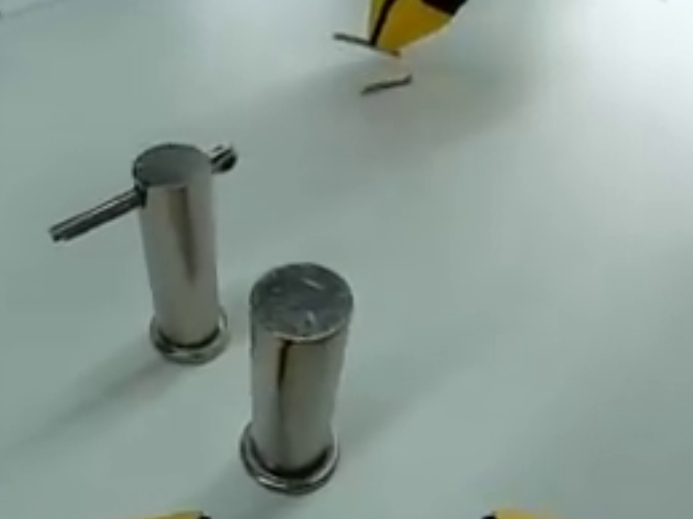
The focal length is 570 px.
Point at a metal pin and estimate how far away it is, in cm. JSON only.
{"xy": [303, 303], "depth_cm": 10.5}
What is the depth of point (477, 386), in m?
0.174
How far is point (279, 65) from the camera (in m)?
0.320
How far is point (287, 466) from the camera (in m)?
0.138
